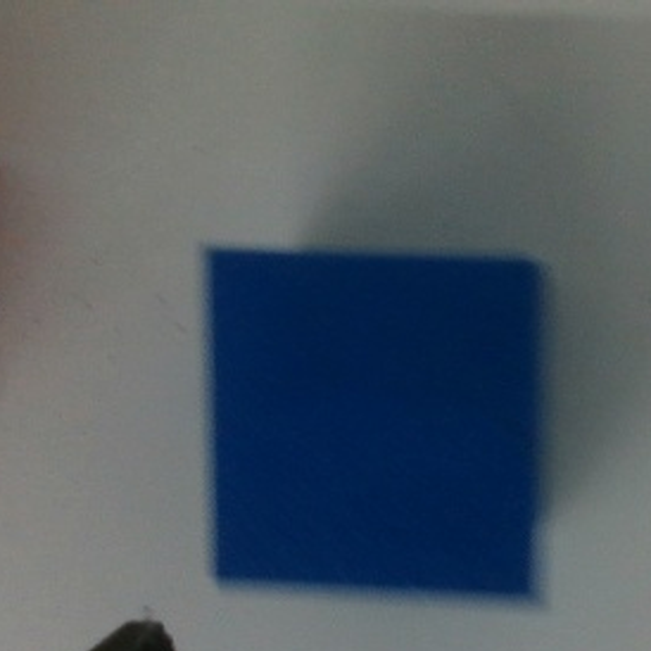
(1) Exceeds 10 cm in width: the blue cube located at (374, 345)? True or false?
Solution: false
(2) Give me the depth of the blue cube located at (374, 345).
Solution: About 161 mm from the camera.
